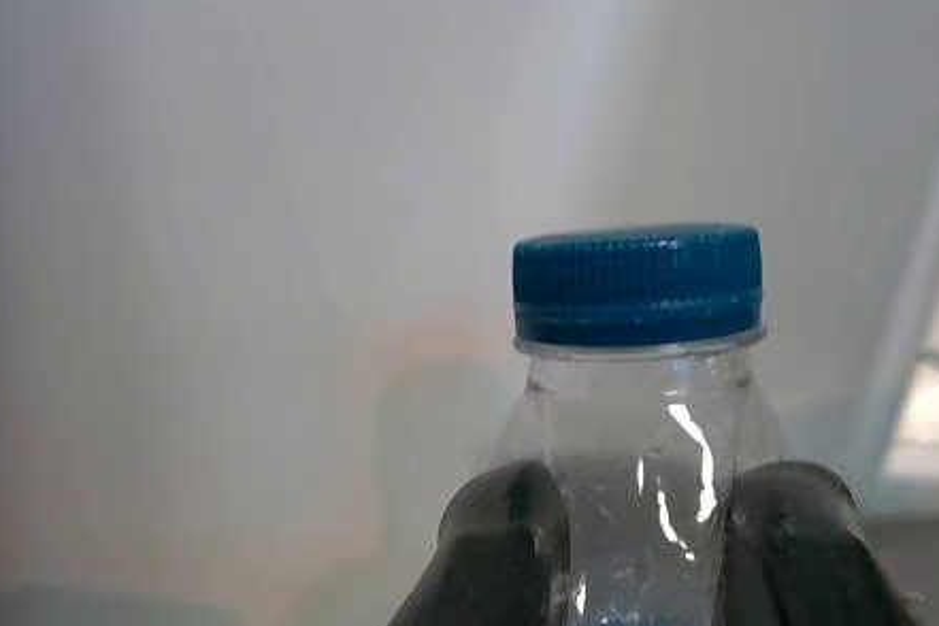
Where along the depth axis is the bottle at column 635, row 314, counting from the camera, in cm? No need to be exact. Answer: around 9 centimetres
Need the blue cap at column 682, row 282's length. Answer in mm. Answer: around 27 millimetres
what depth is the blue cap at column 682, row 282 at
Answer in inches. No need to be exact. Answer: around 3 inches
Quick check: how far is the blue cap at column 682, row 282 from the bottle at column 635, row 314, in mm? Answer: around 6 millimetres
